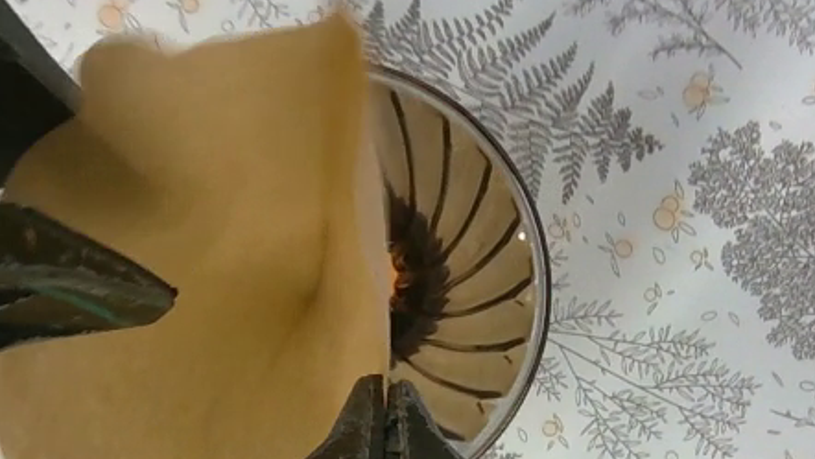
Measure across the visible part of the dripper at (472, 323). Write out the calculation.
True span: about 8.4 cm
Edges: (455, 101), (483, 454)
Apparent span = sqrt((483 - 455)^2 + (454 - 101)^2) = 354 px
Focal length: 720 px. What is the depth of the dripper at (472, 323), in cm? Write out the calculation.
Depth = focal length * true span / apparent span = 720 * 8.4 / 354 = 17.1 cm
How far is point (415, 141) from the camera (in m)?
0.177
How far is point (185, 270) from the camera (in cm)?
17.5
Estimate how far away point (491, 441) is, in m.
0.175
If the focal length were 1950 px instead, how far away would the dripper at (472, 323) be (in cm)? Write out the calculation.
Depth = focal length * true span / apparent span = 1950 * 8.4 / 354 = 46.3 cm
